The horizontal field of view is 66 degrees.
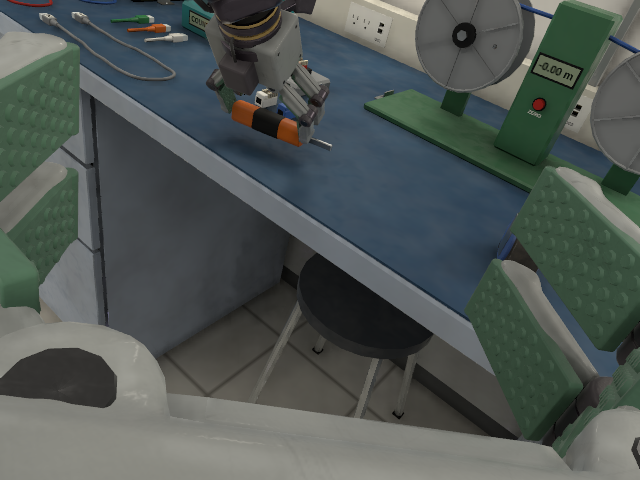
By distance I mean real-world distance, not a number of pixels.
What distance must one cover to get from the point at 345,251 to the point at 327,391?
973 millimetres

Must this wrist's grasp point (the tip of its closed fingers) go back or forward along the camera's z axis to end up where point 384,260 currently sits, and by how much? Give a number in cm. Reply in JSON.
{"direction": "forward", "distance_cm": 38.1}

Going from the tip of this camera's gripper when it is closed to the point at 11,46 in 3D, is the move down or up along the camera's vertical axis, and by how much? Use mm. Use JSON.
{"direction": "up", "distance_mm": 26}

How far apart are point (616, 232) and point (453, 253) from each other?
45.6 centimetres

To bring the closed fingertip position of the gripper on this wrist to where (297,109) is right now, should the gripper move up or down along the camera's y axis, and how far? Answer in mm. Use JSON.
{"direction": "up", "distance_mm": 137}

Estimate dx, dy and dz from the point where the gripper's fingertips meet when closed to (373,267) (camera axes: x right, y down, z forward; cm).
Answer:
(5.9, 3.9, 38.4)

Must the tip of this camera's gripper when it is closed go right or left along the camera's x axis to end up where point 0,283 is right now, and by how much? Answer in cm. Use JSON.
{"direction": "left", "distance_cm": 2.6}

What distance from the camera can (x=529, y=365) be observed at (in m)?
0.12

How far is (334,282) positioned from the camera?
108.0 centimetres

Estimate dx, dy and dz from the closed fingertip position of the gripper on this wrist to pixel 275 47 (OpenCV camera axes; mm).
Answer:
(-40, -176, 349)

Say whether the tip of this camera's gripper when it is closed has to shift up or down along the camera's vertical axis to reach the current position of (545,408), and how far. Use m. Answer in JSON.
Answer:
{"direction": "down", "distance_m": 0.048}

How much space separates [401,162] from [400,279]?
25.4cm

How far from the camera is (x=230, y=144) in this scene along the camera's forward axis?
635mm

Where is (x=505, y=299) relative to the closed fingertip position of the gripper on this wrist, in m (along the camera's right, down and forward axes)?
(0.053, 0.026, 0.003)

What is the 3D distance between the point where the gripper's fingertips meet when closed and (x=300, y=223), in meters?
0.43

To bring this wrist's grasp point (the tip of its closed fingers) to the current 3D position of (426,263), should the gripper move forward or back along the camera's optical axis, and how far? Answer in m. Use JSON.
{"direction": "forward", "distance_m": 0.393}

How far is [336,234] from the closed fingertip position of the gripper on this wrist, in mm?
405

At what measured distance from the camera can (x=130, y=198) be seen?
99.0cm

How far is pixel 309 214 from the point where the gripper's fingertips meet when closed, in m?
0.42

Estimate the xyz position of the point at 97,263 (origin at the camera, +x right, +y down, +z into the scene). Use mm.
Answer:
(-462, 49, 1025)
